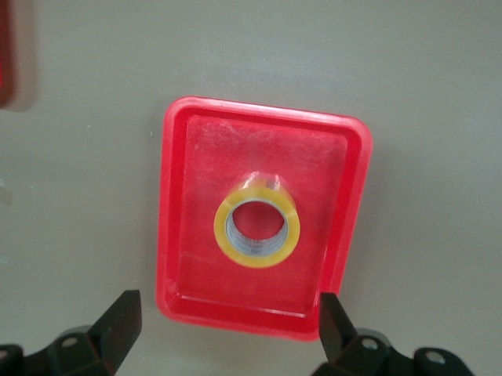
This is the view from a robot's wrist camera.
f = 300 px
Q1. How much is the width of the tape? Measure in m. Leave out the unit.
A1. 0.109

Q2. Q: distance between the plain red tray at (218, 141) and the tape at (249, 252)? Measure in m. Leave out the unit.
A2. 0.158

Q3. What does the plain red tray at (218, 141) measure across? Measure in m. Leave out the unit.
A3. 0.264

